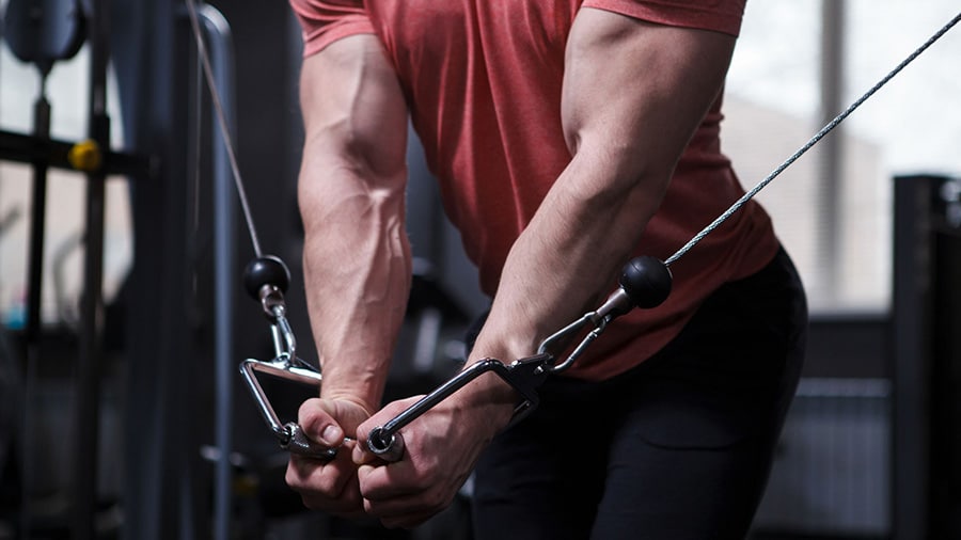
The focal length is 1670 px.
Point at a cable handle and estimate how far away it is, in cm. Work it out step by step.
Position in the image: (536, 367)
Edges: (372, 450), (671, 275)
Span in the image = √((671 − 372)² + (450 − 275)²) = 346 px
Actual span ≈ 37.0 cm
Distance = focal length × actual span ÷ span in the image = 1670 × 37.0 ÷ 346 = 178.6 cm
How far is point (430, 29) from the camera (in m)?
2.077
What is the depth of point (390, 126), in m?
2.138
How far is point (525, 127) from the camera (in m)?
2.068
